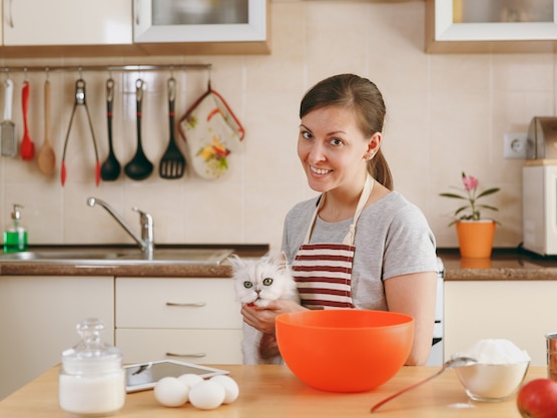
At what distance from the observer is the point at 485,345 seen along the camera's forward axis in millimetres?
1139

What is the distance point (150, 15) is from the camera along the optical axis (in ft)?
9.11

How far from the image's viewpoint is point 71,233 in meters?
3.15

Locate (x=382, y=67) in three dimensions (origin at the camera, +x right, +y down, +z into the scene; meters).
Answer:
(0.41, -0.56, 3.07)

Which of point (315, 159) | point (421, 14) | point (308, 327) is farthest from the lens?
point (421, 14)

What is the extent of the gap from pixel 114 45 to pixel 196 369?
70.9 inches

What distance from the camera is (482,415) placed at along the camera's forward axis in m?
1.09

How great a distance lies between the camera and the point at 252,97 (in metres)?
3.10

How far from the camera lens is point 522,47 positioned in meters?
2.92

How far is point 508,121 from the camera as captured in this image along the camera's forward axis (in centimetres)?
306

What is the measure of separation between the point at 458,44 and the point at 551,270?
0.91 meters

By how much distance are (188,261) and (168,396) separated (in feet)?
4.97

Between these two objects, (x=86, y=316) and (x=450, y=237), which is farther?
(x=450, y=237)

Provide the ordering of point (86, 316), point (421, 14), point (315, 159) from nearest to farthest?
point (315, 159) → point (86, 316) → point (421, 14)

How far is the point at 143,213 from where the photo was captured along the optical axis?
3.00 m

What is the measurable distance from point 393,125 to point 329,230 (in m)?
1.43

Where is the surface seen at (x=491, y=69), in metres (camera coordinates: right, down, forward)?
(0.84, -0.55, 3.05)

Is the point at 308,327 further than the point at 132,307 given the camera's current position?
No

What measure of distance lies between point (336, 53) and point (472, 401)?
2.13 m

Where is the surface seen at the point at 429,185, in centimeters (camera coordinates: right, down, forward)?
(60, -9, 308)

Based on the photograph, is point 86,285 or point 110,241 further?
point 110,241

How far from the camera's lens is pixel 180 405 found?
44.9 inches

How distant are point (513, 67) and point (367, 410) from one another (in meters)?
2.26
